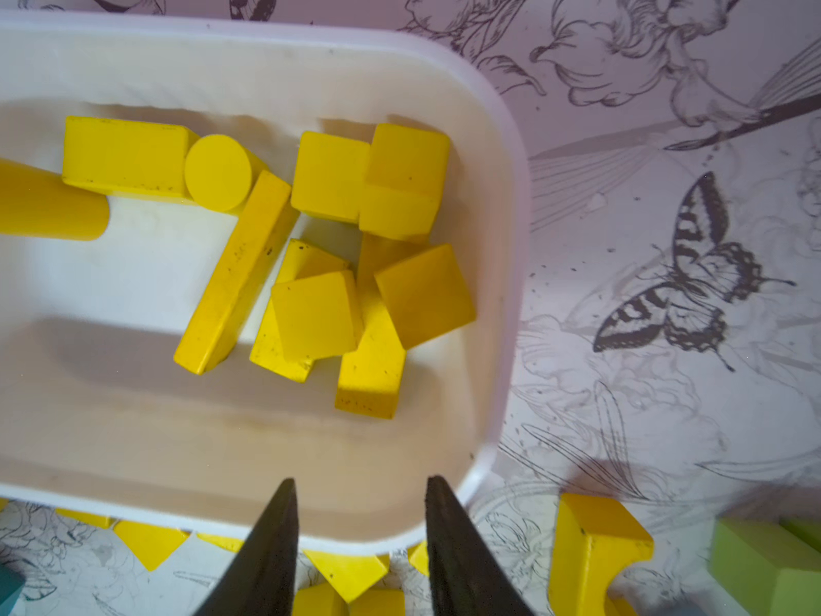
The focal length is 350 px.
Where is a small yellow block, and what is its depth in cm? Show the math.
Location: (265, 223)
Edges: (193, 371), (285, 183)
Size in pixels = √((285 - 193)² + (371 - 183)²) = 209 px
Actual size ≈ 8.9 cm
Depth = focal length × actual size / size in pixels = 350 × 8.9 / 209 = 14.9 cm
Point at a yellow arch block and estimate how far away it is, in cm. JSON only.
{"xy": [601, 540], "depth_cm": 15.3}
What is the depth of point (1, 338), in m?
0.177
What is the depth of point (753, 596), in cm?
15.6
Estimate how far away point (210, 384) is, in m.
0.190
